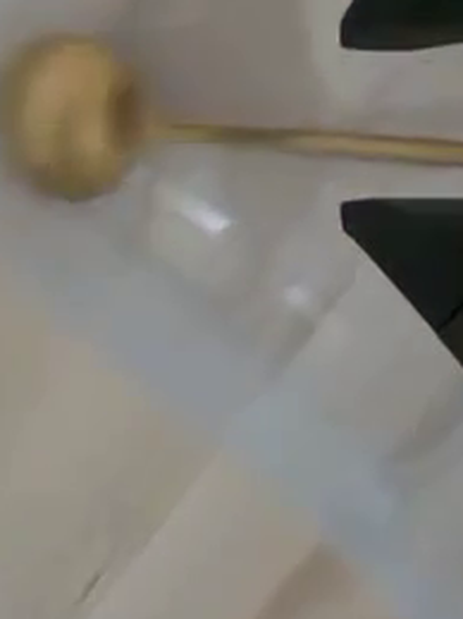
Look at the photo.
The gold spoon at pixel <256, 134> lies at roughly eight inches from the camera.
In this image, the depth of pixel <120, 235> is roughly eight inches.
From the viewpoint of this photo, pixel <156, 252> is eight inches away.
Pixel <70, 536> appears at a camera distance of nine inches.
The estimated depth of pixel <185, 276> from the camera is eight inches.
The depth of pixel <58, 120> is seven inches.
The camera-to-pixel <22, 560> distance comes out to nine inches.
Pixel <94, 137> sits seven inches from the camera.
